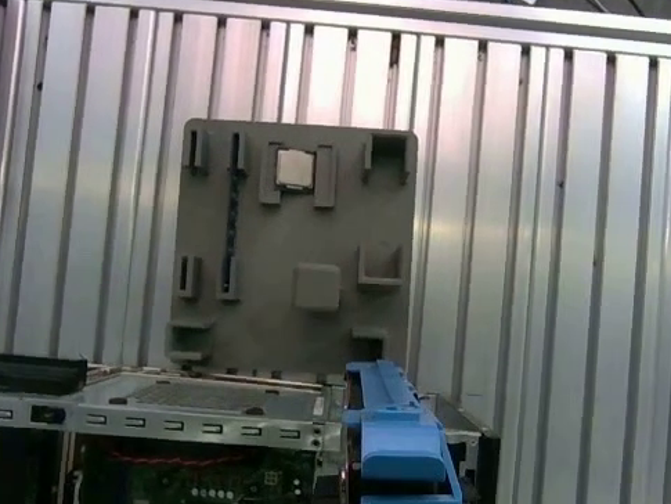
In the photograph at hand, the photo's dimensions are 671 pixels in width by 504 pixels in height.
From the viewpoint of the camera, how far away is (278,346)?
0.474 meters

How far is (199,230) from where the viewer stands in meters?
0.487

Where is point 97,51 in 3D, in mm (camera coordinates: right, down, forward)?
(-216, -181, 517)

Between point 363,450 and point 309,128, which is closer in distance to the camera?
point 363,450

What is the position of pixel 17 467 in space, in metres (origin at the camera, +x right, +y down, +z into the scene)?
(-0.262, 0.177, 0.445)

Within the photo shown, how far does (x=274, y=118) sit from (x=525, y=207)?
0.240 metres

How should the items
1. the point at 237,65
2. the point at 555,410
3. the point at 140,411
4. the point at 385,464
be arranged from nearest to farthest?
the point at 385,464 < the point at 140,411 < the point at 555,410 < the point at 237,65

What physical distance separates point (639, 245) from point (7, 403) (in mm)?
508

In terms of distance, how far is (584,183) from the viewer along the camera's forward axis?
497mm

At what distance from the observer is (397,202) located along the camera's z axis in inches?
19.21

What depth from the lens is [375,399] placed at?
0.162m

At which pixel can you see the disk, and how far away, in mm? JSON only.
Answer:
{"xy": [400, 485], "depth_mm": 121}

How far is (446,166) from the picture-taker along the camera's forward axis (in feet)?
1.643

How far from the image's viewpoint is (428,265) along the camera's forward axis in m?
0.491

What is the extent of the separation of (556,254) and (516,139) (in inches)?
4.41

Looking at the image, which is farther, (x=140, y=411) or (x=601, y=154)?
(x=601, y=154)

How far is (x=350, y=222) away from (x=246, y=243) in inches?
3.65

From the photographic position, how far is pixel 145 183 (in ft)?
1.651
